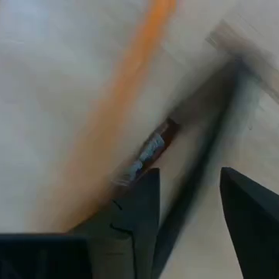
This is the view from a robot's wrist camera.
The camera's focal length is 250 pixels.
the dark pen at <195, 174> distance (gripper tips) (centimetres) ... 0.5
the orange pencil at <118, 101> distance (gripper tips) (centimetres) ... 4.9
